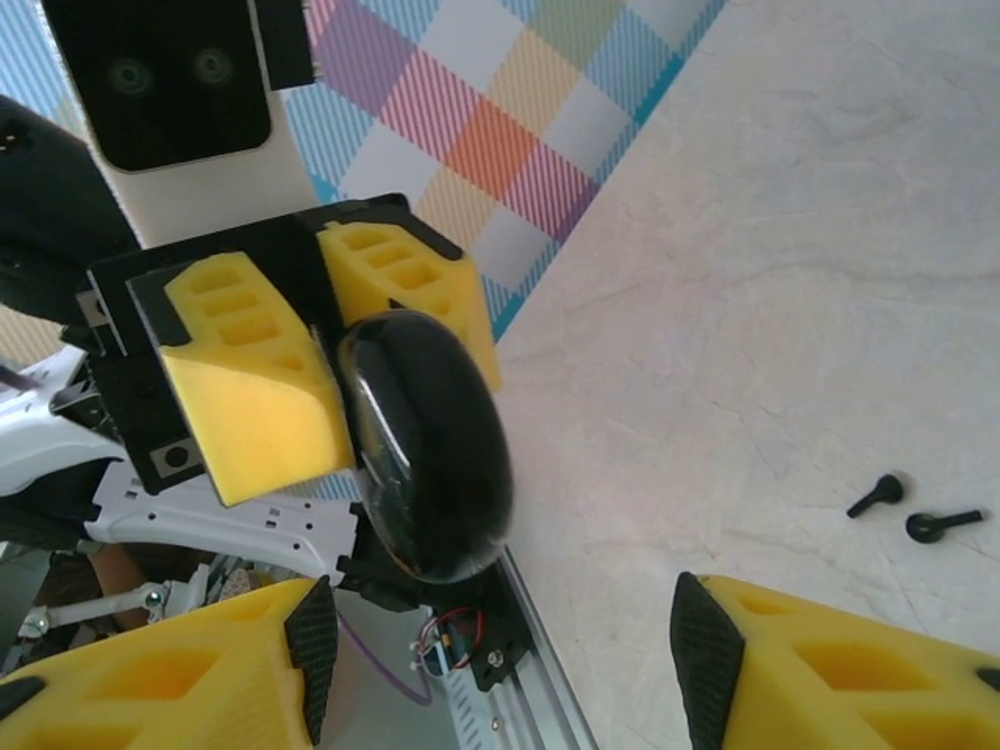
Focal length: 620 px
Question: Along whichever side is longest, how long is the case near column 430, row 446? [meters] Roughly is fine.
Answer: It measures roughly 0.04 meters.

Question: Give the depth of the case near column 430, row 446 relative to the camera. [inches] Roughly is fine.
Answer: Estimated at 4 inches.

